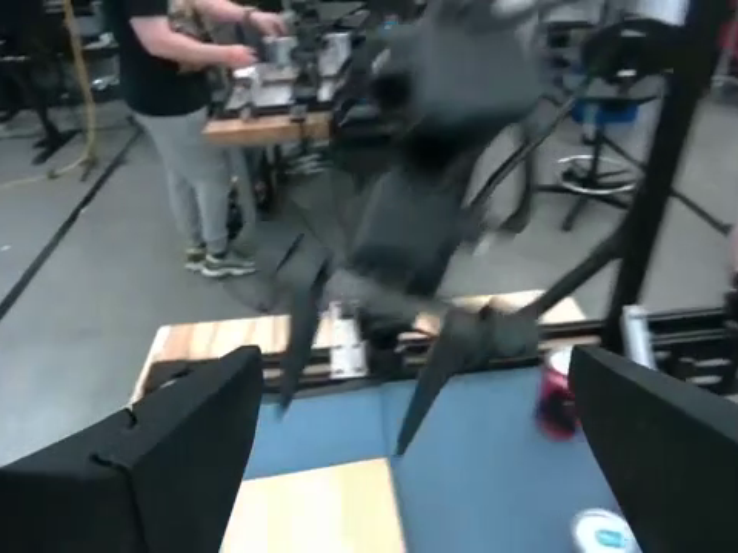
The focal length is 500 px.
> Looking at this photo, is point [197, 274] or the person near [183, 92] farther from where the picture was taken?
Probably point [197, 274].
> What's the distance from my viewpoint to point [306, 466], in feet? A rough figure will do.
About 2 feet from the camera.
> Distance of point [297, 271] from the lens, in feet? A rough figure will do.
Point [297, 271] sits about 1 foot away.
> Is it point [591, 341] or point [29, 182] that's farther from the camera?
It would be point [29, 182].
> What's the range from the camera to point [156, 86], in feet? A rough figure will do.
It's 5 feet away.
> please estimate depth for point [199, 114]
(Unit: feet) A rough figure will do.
That's 6 feet.
